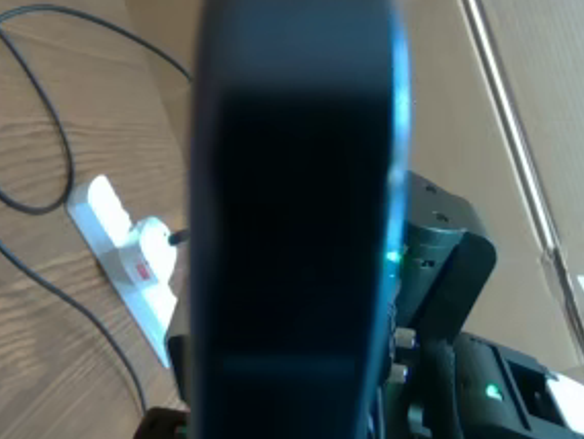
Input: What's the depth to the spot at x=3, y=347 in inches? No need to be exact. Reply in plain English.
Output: It's roughly 17 inches from the lens.
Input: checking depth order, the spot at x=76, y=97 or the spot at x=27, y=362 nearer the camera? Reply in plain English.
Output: The spot at x=27, y=362 is nearer.
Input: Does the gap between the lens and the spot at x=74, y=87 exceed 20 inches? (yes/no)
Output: yes
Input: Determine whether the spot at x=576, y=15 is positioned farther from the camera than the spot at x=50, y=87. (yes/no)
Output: yes
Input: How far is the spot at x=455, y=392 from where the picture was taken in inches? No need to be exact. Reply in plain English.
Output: 11 inches.
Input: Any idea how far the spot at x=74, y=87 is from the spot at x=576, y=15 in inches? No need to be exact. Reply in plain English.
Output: It's about 25 inches.
